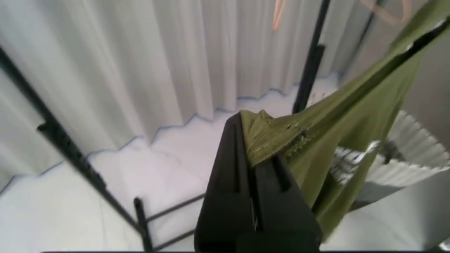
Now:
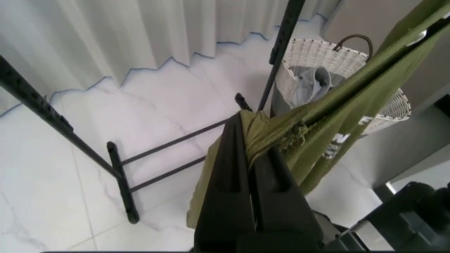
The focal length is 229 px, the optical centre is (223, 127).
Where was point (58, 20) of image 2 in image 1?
[102, 89]
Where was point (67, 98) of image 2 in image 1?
[100, 158]
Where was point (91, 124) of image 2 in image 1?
[120, 180]
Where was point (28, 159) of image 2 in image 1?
[60, 216]
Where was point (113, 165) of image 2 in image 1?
[139, 222]
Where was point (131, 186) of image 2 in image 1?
[154, 245]
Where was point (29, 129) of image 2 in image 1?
[64, 186]
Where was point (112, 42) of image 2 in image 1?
[145, 104]
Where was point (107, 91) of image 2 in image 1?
[138, 149]
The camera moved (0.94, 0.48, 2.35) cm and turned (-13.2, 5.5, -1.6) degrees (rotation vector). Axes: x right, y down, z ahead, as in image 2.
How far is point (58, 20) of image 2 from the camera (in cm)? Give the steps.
Match in image 1: (102, 89)
Lens distortion: small
Without the rotation = (102, 89) rotated by (13.2, -5.5, 1.6) degrees = (64, 23)
Disparity in x = 64 - 58 = 6 px, too small to triangulate
Depth by eye: about 96.3 cm
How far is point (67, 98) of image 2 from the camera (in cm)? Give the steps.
Match in image 1: (100, 158)
Lens distortion: small
Without the rotation = (100, 158) rotated by (13.2, -5.5, 1.6) degrees = (70, 101)
Disparity in x = 70 - 67 = 3 px, too small to triangulate
Depth by eye: about 125.5 cm
